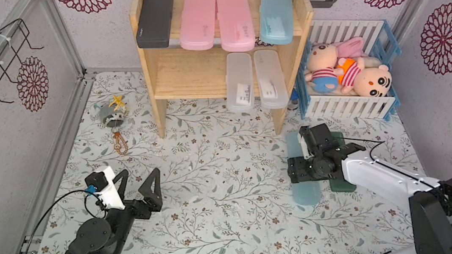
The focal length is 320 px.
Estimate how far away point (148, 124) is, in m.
1.081
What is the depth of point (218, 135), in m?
1.058
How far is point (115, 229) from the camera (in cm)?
61.5
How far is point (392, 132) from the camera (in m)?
1.062
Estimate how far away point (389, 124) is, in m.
1.080
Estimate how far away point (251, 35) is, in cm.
68.0
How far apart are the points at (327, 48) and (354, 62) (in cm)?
9.7
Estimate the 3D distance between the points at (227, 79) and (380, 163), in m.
0.452
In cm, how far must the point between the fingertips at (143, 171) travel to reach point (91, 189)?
14.6
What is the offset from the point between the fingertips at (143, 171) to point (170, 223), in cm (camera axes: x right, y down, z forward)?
4.2, 17.2, 13.7
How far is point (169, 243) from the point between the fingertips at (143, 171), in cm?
24.2
